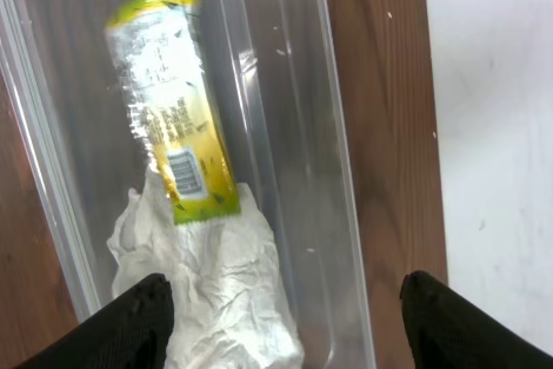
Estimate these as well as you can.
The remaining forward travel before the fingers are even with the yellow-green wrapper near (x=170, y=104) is 12.5 cm.
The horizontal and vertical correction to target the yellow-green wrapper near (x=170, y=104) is 6.0 cm left and 0.8 cm up.
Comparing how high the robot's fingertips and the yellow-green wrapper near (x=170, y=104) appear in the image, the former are lower.
